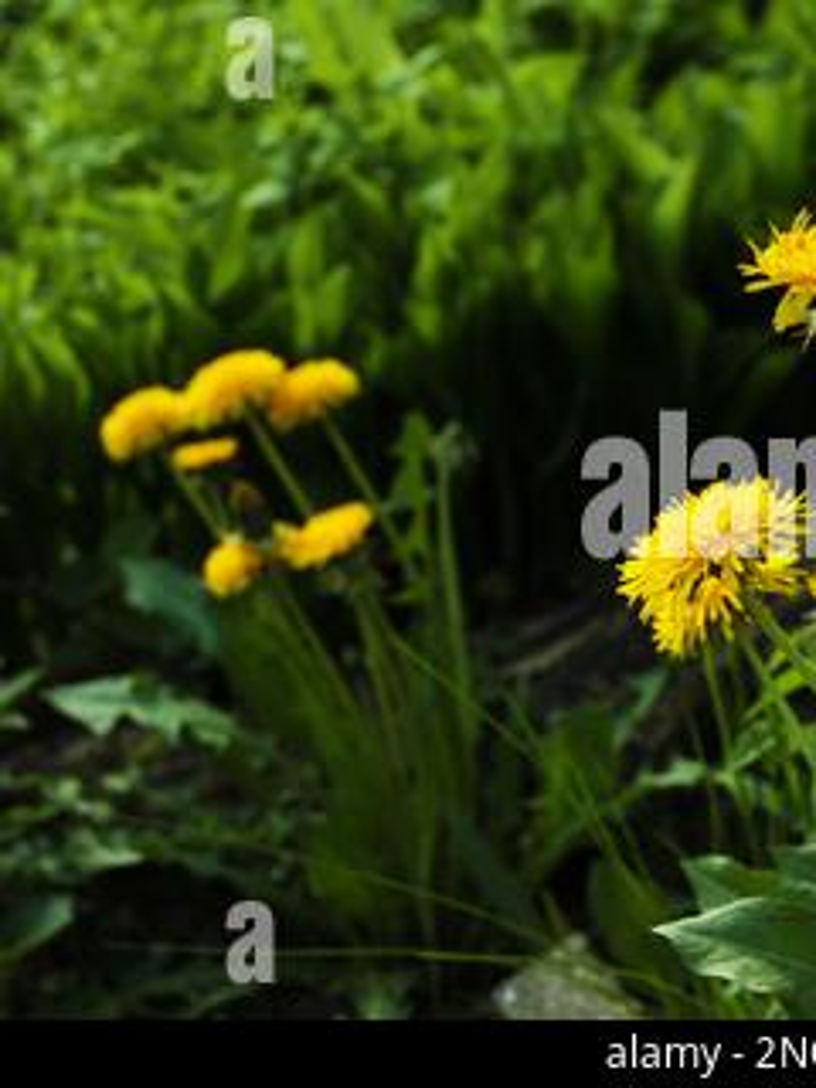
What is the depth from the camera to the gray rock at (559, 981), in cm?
99.7
